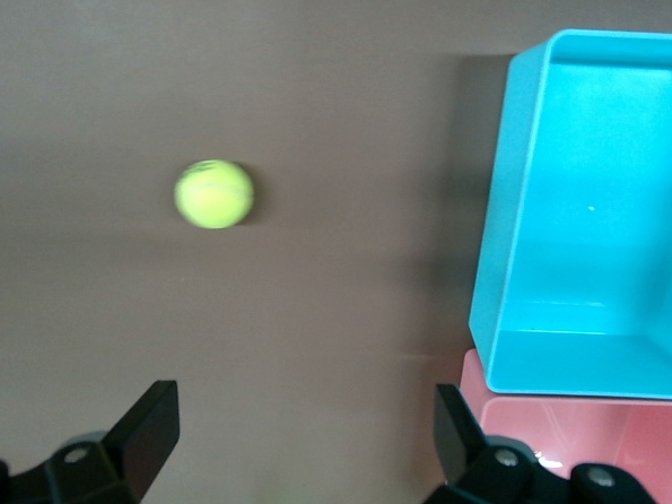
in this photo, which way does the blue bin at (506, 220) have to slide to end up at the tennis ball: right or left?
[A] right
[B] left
[B]

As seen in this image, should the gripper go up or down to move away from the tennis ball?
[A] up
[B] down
[B]

